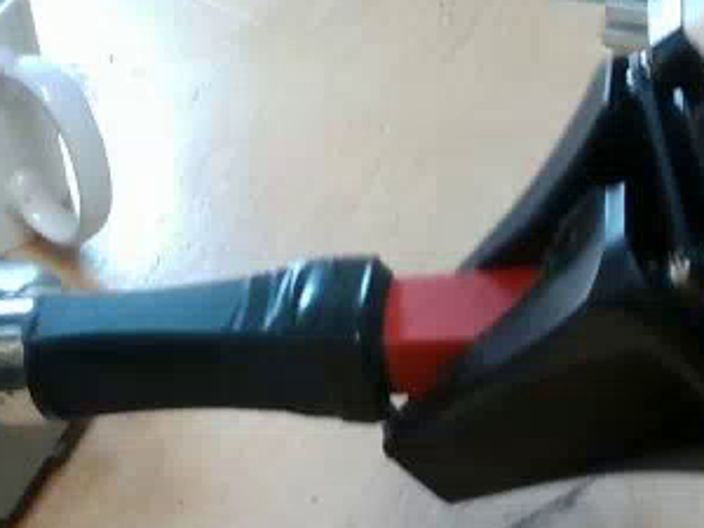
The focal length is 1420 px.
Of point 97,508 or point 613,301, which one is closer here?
point 613,301

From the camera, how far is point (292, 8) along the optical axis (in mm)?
682

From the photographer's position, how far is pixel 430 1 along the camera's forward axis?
0.68 meters

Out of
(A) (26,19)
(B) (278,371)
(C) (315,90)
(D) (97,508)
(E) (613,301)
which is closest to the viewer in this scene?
(E) (613,301)

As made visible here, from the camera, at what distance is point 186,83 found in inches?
25.11

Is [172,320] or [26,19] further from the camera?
[26,19]

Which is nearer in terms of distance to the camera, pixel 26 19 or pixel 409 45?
pixel 26 19

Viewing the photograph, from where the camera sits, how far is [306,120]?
613 millimetres

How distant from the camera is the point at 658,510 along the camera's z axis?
17.52 inches

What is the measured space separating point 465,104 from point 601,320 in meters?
0.41

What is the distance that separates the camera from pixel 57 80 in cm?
49.8

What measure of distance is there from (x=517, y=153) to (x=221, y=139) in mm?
123

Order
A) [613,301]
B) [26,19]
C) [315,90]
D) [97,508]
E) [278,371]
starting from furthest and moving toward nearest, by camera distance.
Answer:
[315,90]
[26,19]
[97,508]
[278,371]
[613,301]

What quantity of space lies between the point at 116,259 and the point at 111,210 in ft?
0.08

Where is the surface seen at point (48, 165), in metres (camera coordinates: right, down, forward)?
(-0.115, -0.037, 0.543)

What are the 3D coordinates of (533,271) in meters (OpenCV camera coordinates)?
(0.034, 0.001, 0.266)

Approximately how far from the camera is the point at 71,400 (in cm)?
28.5

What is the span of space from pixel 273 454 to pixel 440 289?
21.3 cm

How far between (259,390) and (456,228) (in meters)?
0.29

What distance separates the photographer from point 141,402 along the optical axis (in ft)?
0.92

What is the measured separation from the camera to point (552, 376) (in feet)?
0.77

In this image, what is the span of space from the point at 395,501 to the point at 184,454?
0.07m

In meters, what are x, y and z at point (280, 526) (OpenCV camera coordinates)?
(-0.022, 0.083, 0.443)
